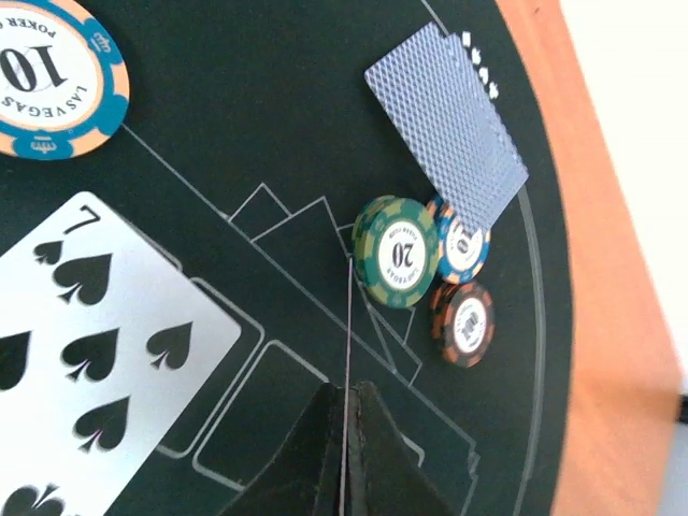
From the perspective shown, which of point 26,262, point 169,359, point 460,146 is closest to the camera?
point 26,262

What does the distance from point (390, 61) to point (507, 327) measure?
0.16 metres

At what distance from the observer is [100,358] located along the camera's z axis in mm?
111

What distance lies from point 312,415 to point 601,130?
36.3cm

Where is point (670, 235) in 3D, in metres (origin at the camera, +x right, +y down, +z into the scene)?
(0.296, -0.019, 0.379)

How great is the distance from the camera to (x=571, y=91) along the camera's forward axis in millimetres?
301

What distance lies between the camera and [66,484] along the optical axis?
0.348 feet

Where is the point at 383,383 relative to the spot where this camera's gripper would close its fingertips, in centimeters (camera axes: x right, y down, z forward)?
(1.5, 2.0, 8.4)

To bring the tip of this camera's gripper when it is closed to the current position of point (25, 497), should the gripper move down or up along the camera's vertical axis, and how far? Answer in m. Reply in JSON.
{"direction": "down", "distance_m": 0.024}

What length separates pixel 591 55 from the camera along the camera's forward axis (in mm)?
303

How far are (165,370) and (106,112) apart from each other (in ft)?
0.23

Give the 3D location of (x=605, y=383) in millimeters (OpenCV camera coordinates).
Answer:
(216, 104, 345)

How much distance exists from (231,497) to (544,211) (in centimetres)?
24.0

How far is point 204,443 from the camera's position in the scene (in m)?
0.13

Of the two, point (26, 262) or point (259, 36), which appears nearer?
point (26, 262)

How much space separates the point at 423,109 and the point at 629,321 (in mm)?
324

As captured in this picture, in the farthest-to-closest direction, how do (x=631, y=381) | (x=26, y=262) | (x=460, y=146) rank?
1. (x=631, y=381)
2. (x=460, y=146)
3. (x=26, y=262)

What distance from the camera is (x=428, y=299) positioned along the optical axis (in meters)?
0.20

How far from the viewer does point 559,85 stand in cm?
28.8

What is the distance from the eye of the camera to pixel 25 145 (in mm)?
93

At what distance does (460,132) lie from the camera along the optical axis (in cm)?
19.9

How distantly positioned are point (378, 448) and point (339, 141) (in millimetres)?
125

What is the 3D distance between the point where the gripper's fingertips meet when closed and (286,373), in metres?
0.06

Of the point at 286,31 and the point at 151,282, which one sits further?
the point at 286,31

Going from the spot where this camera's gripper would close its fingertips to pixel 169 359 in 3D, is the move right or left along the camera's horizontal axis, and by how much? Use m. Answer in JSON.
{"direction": "left", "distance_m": 0.052}

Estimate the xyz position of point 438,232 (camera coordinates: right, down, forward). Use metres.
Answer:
(0.041, -0.011, 0.184)

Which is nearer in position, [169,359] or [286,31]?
[169,359]
